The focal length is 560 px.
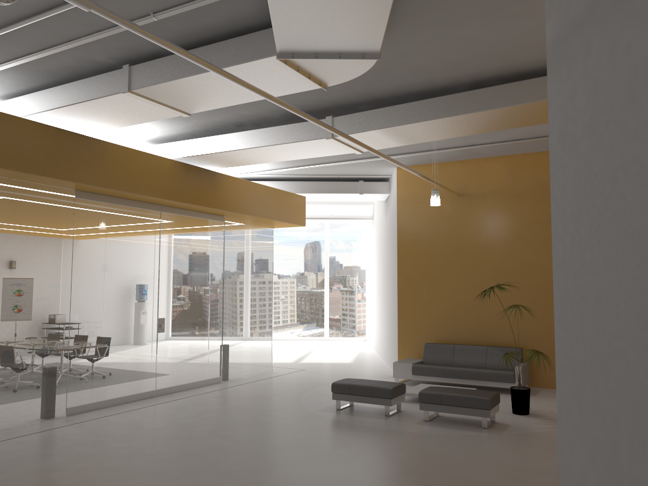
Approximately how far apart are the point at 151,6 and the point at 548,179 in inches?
319

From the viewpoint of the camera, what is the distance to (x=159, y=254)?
32.0 ft

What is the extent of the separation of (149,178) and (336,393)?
4.47 metres

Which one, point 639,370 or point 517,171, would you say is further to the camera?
point 517,171

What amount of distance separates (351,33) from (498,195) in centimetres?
703

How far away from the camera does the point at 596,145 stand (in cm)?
342

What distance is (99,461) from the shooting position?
5.98m

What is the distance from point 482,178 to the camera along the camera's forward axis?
37.3ft

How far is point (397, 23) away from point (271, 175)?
778 centimetres

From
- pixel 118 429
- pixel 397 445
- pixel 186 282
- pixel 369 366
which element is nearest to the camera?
pixel 397 445

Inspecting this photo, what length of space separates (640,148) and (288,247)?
1755 centimetres

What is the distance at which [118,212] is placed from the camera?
8.99m

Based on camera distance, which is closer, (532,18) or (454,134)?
(532,18)

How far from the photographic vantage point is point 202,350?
34.7ft

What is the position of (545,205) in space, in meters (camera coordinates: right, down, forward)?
(4.24, -0.72, 10.73)

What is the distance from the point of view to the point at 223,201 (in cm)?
1048

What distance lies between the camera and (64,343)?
8071mm

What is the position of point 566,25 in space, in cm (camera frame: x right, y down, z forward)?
(166, -149, 385)

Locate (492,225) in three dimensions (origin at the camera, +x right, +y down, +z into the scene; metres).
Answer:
(3.36, -0.35, 11.19)

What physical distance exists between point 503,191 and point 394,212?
97.9 inches

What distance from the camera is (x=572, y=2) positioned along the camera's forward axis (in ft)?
12.3

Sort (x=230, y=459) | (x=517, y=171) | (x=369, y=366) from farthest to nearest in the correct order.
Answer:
(x=369, y=366)
(x=517, y=171)
(x=230, y=459)

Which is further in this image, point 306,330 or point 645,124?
point 306,330
